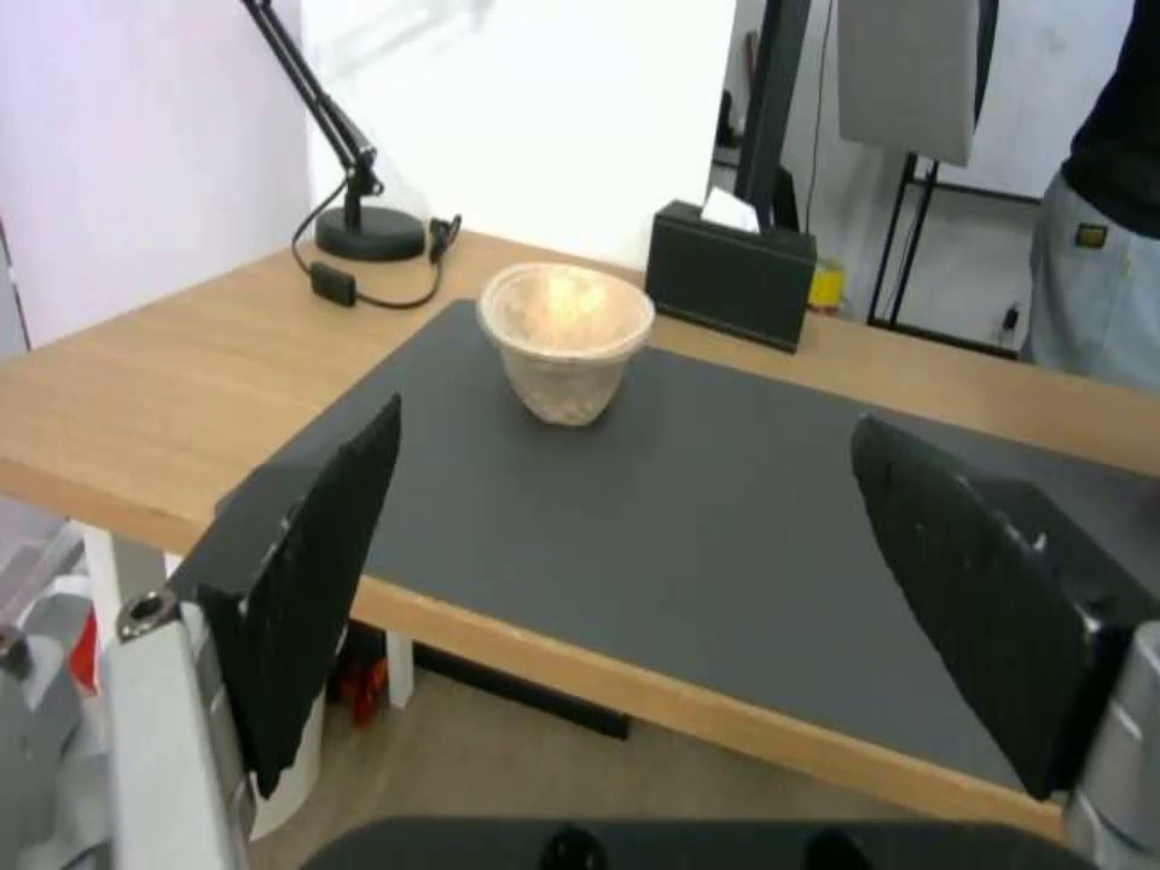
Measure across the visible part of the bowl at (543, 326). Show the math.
Physical size ≈ 13.7 cm
Opposite edges: (483, 290), (622, 373)
Apparent size = sqrt((622 - 483)^2 + (373 - 290)^2) = 162 px
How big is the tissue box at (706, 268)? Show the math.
Physical size ≈ 19.4 cm
Opposite edges: (649, 254), (807, 295)
Apparent size = sqrt((807 - 649)^2 + (295 - 254)^2) = 163 px
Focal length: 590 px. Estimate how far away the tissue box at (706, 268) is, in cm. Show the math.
Depth = focal length * physical size / apparent size = 590 * 19.4 / 163 = 70.2 cm
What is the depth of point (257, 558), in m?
0.081
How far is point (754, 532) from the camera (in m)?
0.430
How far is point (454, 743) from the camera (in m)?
1.197
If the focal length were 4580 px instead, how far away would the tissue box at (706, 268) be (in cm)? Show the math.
Depth = focal length * physical size / apparent size = 4580 * 19.4 / 163 = 545.1 cm
